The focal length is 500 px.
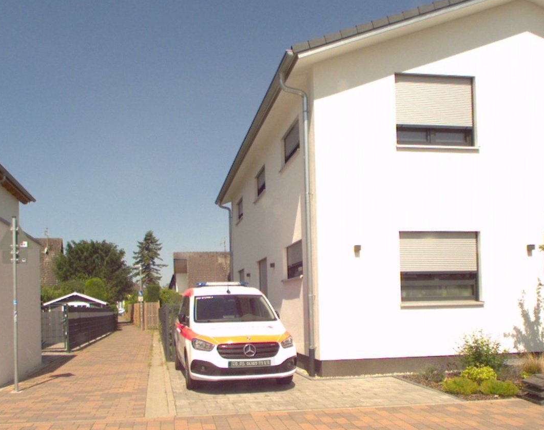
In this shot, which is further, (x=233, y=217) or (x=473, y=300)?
(x=233, y=217)

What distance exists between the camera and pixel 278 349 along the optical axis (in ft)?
24.7

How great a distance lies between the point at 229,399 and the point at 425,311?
14.9ft

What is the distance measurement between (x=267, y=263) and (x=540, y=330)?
22.0 feet

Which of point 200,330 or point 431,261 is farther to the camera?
point 431,261

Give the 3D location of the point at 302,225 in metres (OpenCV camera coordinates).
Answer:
(0.58, 0.23, 10.46)

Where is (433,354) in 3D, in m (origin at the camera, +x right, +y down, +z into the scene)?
(3.09, 2.66, 9.57)

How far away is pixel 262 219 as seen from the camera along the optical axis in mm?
14675

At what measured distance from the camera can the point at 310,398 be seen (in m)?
6.94

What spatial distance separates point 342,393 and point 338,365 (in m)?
1.88

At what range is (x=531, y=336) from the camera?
10044 millimetres

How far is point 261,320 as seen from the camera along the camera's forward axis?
324 inches

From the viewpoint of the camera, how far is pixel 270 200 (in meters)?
13.7

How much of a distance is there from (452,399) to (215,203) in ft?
51.9

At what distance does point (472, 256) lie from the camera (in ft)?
33.4

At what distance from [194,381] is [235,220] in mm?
12555

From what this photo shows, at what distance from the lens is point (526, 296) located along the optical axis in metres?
10.2

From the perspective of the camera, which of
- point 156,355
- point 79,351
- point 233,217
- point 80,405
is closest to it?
point 80,405

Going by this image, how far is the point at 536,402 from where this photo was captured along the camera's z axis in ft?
21.9

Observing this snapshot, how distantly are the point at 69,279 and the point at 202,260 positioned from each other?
20222 millimetres

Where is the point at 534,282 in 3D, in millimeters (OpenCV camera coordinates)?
(5152, 1368, 10225)

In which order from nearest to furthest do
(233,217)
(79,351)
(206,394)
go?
(206,394) < (79,351) < (233,217)

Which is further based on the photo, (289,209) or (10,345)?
(289,209)
